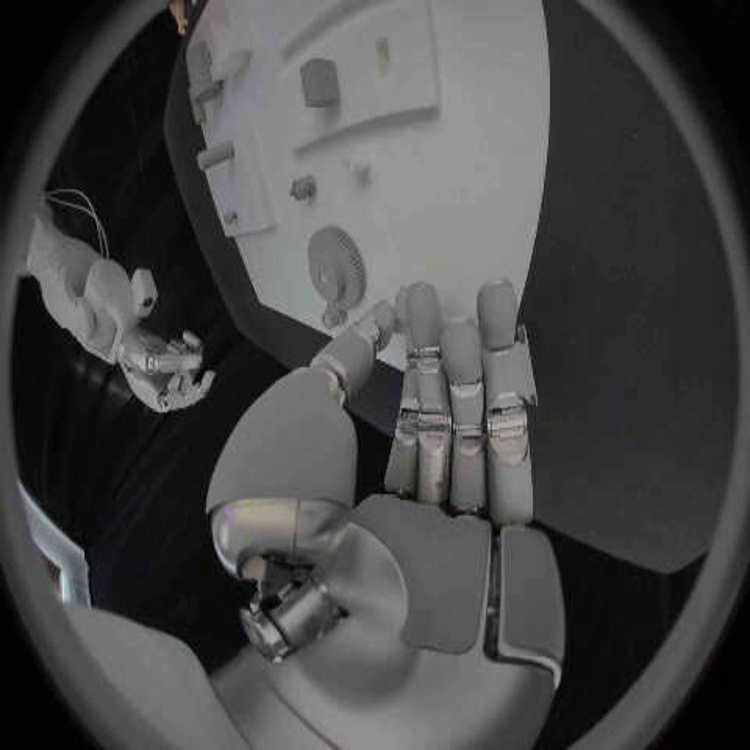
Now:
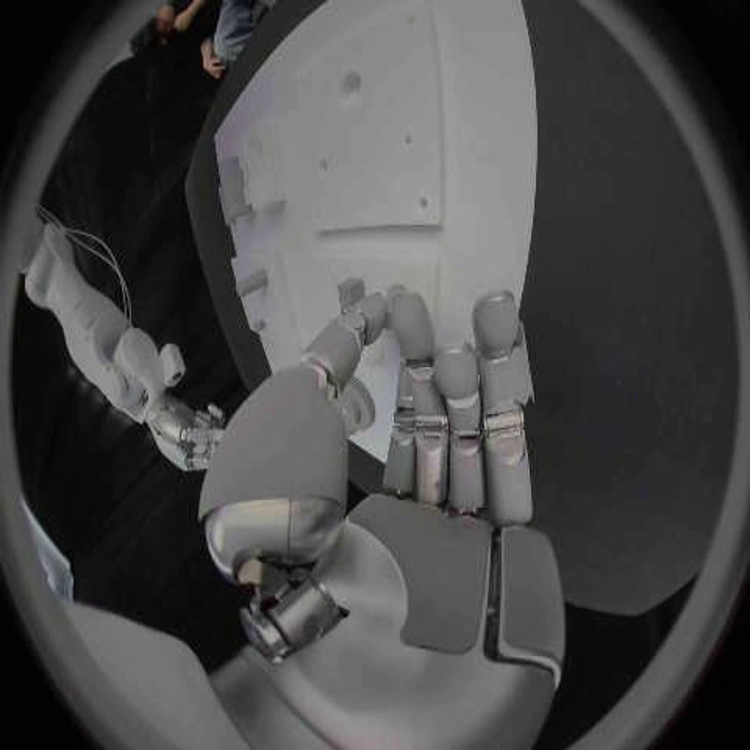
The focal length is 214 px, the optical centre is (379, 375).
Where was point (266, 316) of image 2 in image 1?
[237, 204]
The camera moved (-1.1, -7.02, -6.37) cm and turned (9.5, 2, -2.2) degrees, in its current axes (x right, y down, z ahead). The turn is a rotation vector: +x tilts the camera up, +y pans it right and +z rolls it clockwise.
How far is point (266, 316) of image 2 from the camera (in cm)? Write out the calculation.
In image 1: (237, 204)
Lens distortion: too large to triangulate
Estimated depth ~ 27.0 cm
